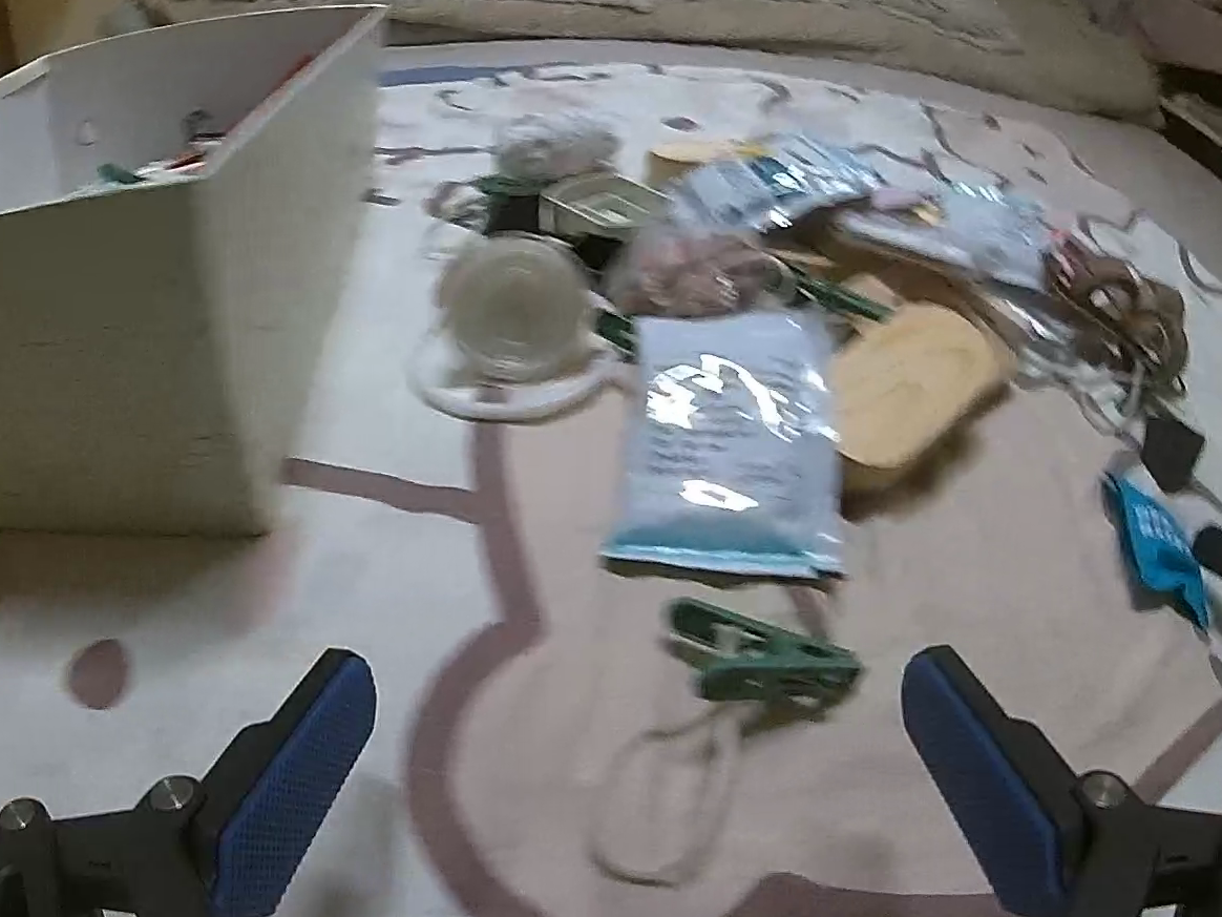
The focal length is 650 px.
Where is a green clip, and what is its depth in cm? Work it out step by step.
Position in the image: (763, 664)
Edges: (745, 701), (769, 623)
Span in pixels = √((769 - 745)² + (701 - 623)²) = 82 px
Real span ≈ 2.0 cm
Distance = focal length · real span / span in pixels = 650 · 2.0 / 82 = 15.9 cm
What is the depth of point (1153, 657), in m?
0.161
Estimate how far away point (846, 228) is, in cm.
26.4
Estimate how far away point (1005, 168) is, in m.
0.474
